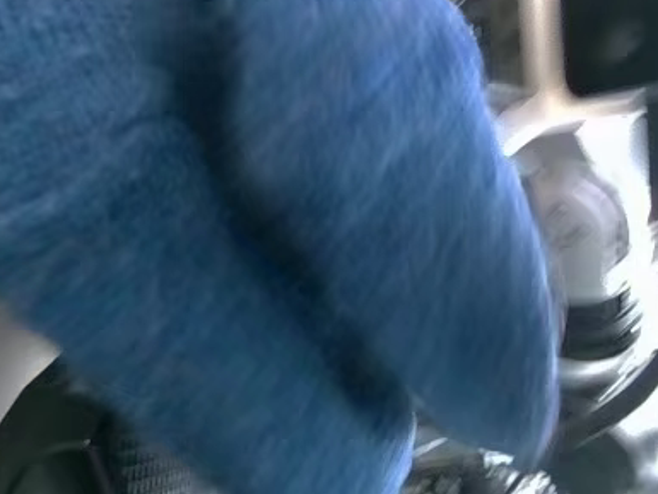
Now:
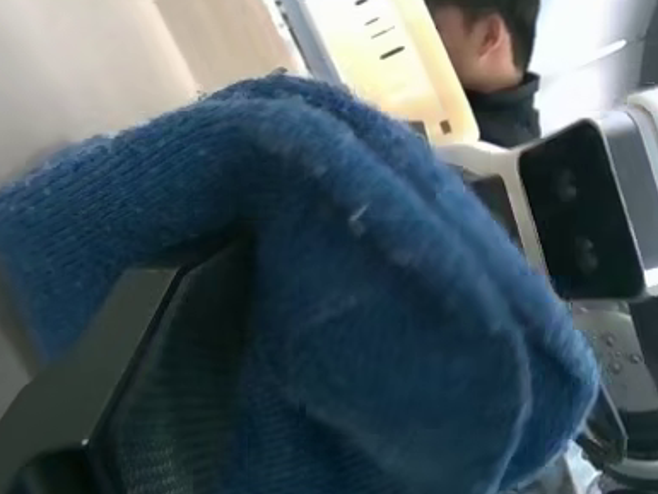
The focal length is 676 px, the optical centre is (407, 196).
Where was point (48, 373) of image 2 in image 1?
on the gripper
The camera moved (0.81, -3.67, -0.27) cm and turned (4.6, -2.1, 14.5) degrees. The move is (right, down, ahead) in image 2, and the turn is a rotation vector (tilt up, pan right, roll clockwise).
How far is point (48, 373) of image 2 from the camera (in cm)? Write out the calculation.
In image 1: it moves with the camera, so can't triangulate
Depth by eye ~ 6.5 cm
